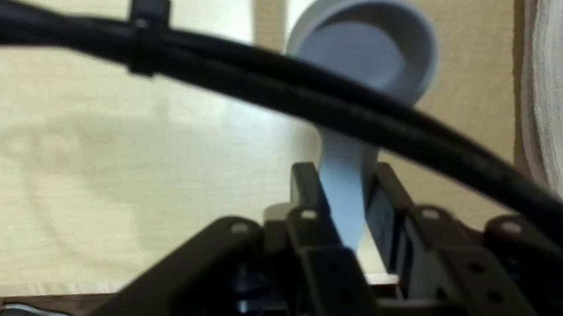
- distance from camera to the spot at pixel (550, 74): 285 mm.
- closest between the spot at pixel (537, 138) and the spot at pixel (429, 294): The spot at pixel (429, 294).
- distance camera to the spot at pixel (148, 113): 294 mm.
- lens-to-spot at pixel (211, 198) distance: 343 mm.
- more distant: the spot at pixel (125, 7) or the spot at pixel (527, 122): The spot at pixel (527, 122).
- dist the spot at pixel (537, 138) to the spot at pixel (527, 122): 12 mm.
